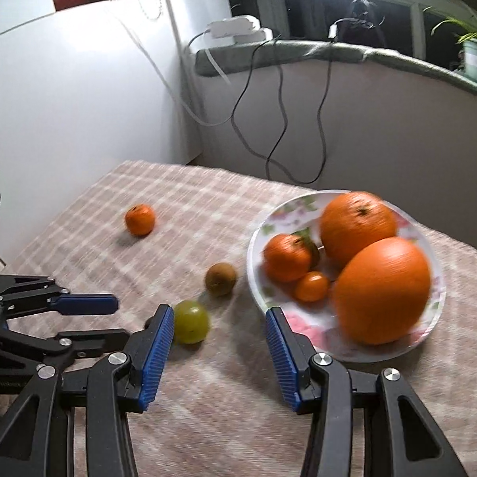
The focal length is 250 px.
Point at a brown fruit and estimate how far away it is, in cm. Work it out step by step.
Pixel: (220, 277)
Opposite edges: (212, 294), (228, 263)
Size in pixels = √((228 − 212)² + (294 − 263)²) = 35 px
Actual size ≈ 3.0 cm
Depth = focal length × actual size / size in pixels = 250 × 3.0 / 35 = 21.4 cm
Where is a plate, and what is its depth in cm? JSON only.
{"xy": [315, 321], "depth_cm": 16.9}
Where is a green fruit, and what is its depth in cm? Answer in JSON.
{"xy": [192, 324], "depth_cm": 17.7}
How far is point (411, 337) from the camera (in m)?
0.12
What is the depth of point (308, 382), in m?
0.07
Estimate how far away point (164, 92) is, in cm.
52.6
